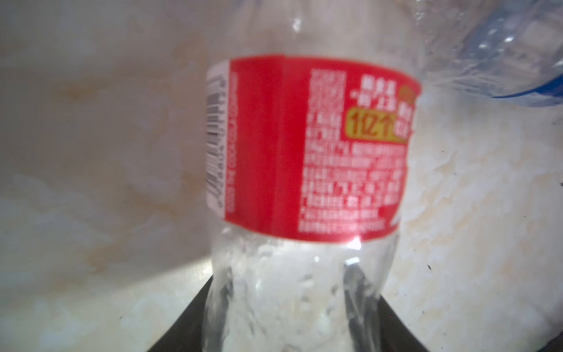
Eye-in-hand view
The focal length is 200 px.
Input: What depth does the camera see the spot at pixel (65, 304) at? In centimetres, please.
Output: Approx. 9cm
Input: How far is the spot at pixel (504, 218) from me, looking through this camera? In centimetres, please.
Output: Approx. 20cm
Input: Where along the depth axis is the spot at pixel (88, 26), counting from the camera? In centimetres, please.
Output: Approx. 8cm
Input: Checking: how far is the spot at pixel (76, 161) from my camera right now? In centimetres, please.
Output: Approx. 9cm
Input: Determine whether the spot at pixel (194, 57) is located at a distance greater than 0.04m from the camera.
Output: Yep
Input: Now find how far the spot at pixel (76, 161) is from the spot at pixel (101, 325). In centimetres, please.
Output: Approx. 8cm
